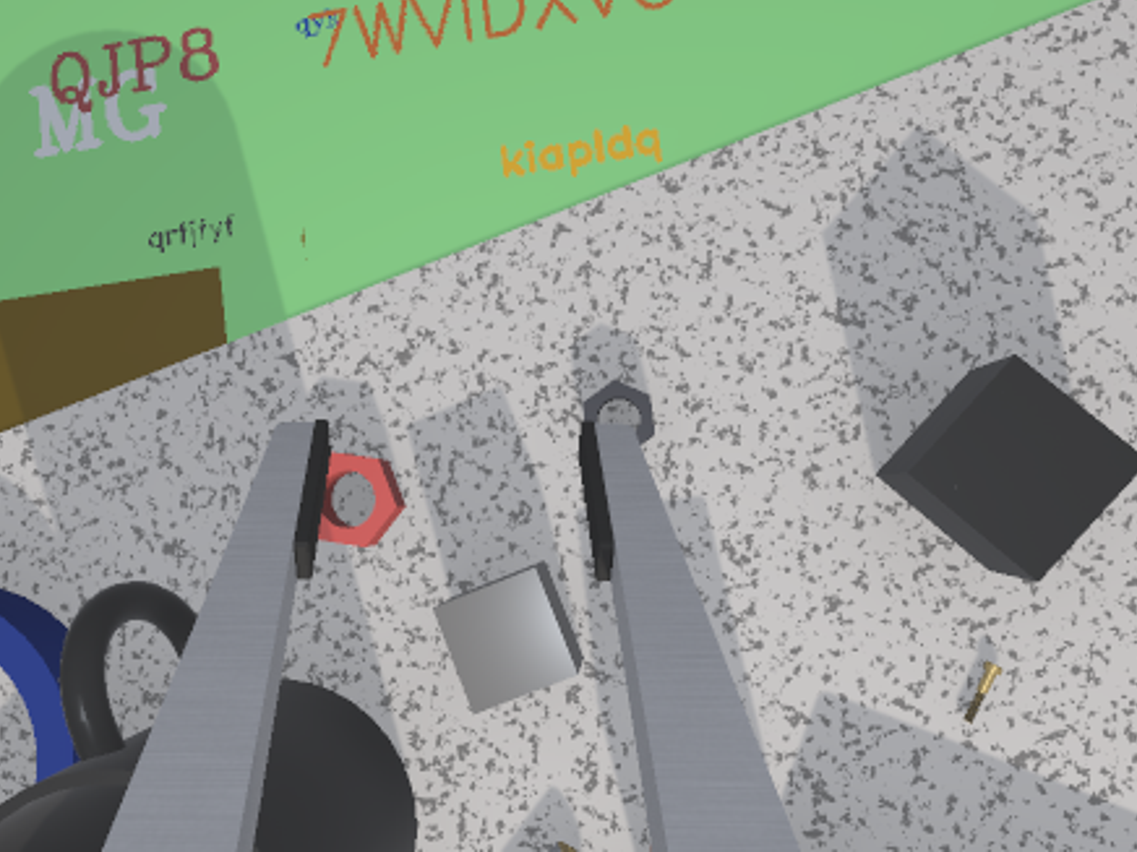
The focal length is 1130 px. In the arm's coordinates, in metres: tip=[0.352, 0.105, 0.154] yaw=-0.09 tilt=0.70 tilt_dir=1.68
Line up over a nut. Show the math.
Nut: pixel (624, 394)
Spot straight below the gripper: (531, 456)
Offset right in the image ≈ 0.028 m
Offset up in the image ≈ 0.018 m
Image right, in the arm's axes = (cos(yaw), sin(yaw)) = (cos(-0.09), sin(-0.09)) = (0.996, -0.090)
Image up, in the arm's axes = (-sin(yaw), cos(yaw)) = (0.090, 0.996)
Move = offset right × image right + offset up × image up = 0.028 × (0.996, -0.090) + 0.018 × (0.090, 0.996) = (0.030, 0.015) m
Goal = tip + move = (0.352, 0.105) + (0.030, 0.015) = (0.382, 0.120) m
Length of the move = √(0.030² + 0.015²) = 0.034 m
Already lined up (within 0.02 m)? 0.034 ≥ 0.02, so no
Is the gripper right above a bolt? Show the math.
Bolt: pixel (981, 691)
Spot straight below the gripper: (531, 456)
Offset right in the image ≈ 0.122 m
Offset up in the image ≈ -0.063 m
Image right, in the arm's axes = (cos(yaw), sin(yaw)) = (cos(-0.09), sin(-0.09)) = (0.996, -0.090)
Image up, in the arm's axes = (-sin(yaw), cos(yaw)) = (0.090, 0.996)
Move = offset right × image right + offset up × image up = 0.122 × (0.996, -0.090) + (-0.063) × (0.090, 0.996) = (0.116, -0.074) m
Goal = tip + move = (0.352, 0.105) + (0.116, -0.074) = (0.468, 0.031) m
Length of the move = √(0.116² + (-0.074)²) = 0.138 m
Lined up (within 0.02 m)? 0.138 ≥ 0.02, so no
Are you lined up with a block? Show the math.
Block: pixel (509, 637)
Spot straight below the gripper: (531, 456)
Offset right in the image ≈ -0.003 m
Offset up in the image ≈ -0.048 m
Image right, in the arm's axes = (cos(yaw), sin(yaw)) = (cos(-0.09), sin(-0.09)) = (0.996, -0.090)
Image up, in the arm's axes = (-sin(yaw), cos(yaw)) = (0.090, 0.996)
Move = offset right × image right + offset up × image up = -0.003 × (0.996, -0.090) + (-0.048) × (0.090, 0.996) = (-0.007, -0.048) m
Goal = tip + move = (0.352, 0.105) + (-0.007, -0.048) = (0.345, 0.057) m
Length of the move = √((-0.007)² + (-0.048)²) = 0.049 m
Lined up (within 0.02 m)? 0.049 ≥ 0.02, so no
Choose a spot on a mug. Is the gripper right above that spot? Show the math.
Mug: pixel (309, 780)
Spot straight below the gripper: (531, 456)
Offset right in the image ≈ -0.046 m
Offset up in the image ≈ -0.078 m
Image right, in the arm's axes = (cos(yaw), sin(yaw)) = (cos(-0.09), sin(-0.09)) = (0.996, -0.090)
Image up, in the arm's axes = (-sin(yaw), cos(yaw)) = (0.090, 0.996)
Move = offset right × image right + offset up × image up = -0.046 × (0.996, -0.090) + (-0.078) × (0.090, 0.996) = (-0.053, -0.074) m
Goal = tip + move = (0.352, 0.105) + (-0.053, -0.074) = (0.299, 0.031) m
Length of the move = √((-0.053)² + (-0.074)²) = 0.091 m
Lined up (within 0.02 m)? 0.091 ≥ 0.02, so no
